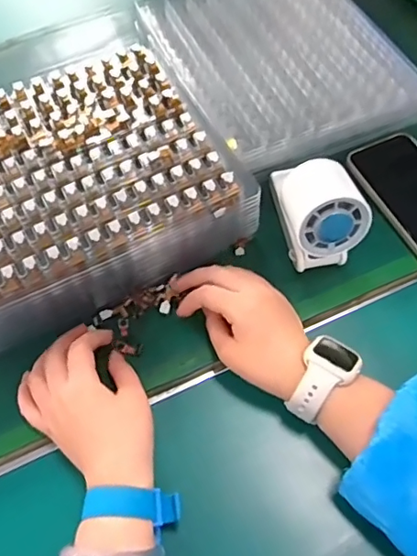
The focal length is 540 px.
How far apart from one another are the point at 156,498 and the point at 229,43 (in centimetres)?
49.1

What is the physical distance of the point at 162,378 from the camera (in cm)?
45.6

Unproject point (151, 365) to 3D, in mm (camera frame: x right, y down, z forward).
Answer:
(-49, 75, 463)

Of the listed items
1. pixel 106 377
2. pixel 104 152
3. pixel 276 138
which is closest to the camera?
pixel 106 377

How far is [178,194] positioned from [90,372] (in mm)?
164

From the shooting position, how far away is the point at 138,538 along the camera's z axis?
36.6 centimetres

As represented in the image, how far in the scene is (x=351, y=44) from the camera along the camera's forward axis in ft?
2.04

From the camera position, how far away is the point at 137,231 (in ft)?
1.46

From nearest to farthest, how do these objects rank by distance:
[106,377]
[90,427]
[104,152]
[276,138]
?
[90,427], [106,377], [104,152], [276,138]

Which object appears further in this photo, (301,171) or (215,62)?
(215,62)

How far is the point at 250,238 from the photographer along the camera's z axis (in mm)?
510

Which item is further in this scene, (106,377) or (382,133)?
(382,133)

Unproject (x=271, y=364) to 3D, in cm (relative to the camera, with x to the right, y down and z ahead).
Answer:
(4.9, 6.7, 41.5)

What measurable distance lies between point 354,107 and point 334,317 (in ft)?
0.73

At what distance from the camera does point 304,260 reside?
1.575 ft

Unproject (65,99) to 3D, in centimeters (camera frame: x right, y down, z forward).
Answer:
(-13.5, -16.9, 52.1)

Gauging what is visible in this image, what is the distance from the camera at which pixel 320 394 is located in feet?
1.31

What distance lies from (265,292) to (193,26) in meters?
0.38

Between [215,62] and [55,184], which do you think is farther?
[215,62]

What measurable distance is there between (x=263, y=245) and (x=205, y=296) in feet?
0.40

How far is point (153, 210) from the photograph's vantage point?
45.3 cm

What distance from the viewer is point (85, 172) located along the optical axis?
47.7 cm

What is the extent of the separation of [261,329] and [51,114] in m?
0.28
